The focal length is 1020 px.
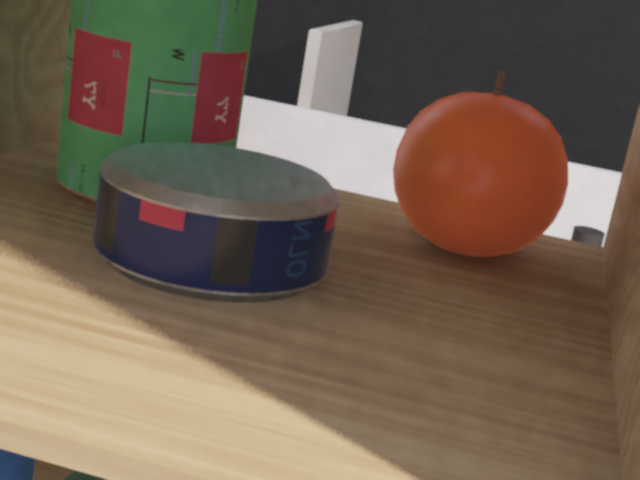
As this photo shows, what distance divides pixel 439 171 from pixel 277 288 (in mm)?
98

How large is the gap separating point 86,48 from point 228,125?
0.063 metres

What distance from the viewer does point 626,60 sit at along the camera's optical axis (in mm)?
2969

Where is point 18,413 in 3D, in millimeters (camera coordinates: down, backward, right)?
(42, -244, -72)

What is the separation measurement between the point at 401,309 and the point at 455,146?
7.8cm

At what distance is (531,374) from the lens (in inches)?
12.53

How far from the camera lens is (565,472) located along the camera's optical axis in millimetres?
260

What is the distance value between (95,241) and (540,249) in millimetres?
208

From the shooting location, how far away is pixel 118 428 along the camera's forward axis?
0.245m

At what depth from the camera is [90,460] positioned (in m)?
0.236

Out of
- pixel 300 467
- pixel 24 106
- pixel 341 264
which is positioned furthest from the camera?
pixel 24 106

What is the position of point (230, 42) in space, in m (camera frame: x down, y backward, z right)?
(-0.078, -0.400, -0.035)

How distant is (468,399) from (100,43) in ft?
0.658

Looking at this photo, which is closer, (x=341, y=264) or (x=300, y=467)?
(x=300, y=467)

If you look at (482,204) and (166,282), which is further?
(482,204)

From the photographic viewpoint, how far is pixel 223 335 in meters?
0.308

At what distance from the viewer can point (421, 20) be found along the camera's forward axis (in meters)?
3.221

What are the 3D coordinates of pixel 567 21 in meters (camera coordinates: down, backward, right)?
(-0.650, -3.022, 0.736)

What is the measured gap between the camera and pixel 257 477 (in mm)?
234

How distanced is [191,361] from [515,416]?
9.3 cm

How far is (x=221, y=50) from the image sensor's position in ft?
1.305

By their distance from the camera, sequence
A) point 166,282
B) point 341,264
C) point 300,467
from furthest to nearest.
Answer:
point 341,264 → point 166,282 → point 300,467
